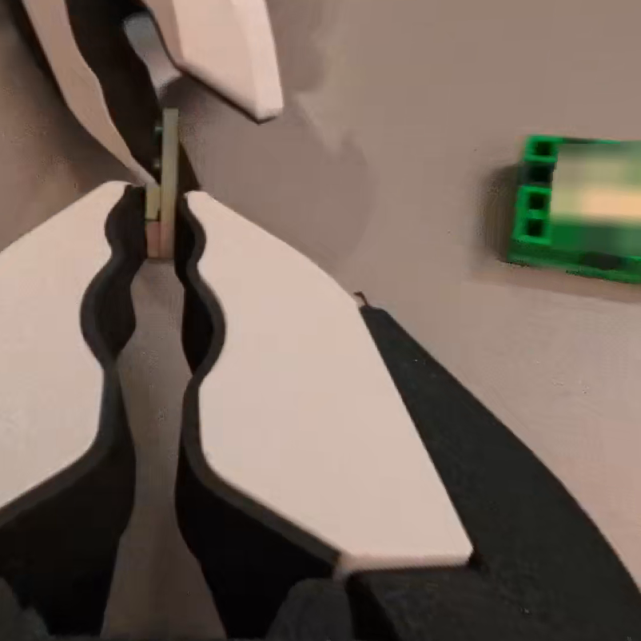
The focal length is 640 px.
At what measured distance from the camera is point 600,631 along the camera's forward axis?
69mm

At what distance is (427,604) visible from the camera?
0.067m

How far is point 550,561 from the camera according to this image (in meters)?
0.074

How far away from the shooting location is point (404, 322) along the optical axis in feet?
0.634

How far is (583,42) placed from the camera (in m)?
0.219
